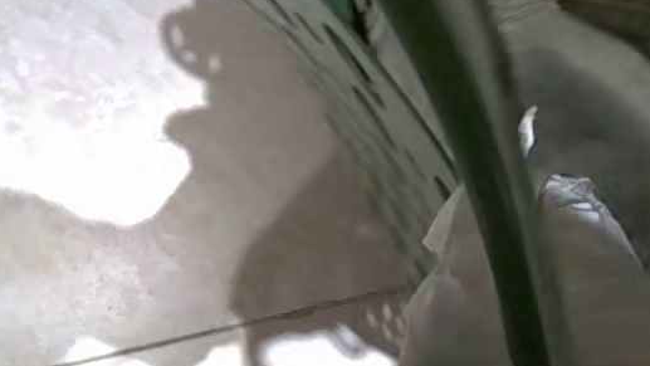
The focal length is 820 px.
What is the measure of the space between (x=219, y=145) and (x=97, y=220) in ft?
0.29

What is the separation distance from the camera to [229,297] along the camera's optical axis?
54.9 cm

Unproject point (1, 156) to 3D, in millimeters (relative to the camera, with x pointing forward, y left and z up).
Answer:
(539, 191, 15)

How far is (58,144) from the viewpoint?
1.779 ft

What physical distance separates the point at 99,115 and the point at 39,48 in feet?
0.17

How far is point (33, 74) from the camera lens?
54.1 centimetres

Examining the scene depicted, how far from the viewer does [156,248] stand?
1.791 ft

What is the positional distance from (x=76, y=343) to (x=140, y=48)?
189 millimetres

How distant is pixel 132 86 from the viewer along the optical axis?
0.55 m

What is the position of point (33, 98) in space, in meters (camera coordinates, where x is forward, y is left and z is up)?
(0.541, 0.173, 0.050)

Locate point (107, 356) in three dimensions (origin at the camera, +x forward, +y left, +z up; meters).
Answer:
(0.541, 0.134, -0.110)

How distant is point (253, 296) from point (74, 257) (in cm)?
11.1

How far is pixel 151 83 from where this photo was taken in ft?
1.80

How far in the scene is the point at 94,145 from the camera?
0.54 metres

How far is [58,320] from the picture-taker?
540 millimetres

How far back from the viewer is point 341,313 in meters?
0.55

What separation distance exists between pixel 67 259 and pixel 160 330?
71 millimetres
